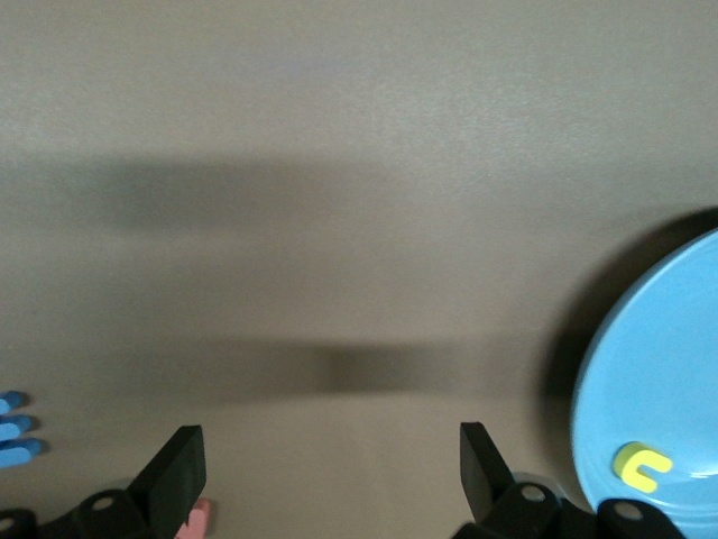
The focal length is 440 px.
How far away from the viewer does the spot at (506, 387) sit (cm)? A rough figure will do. 23
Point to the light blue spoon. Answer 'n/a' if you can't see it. n/a
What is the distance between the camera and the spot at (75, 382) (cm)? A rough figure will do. 21
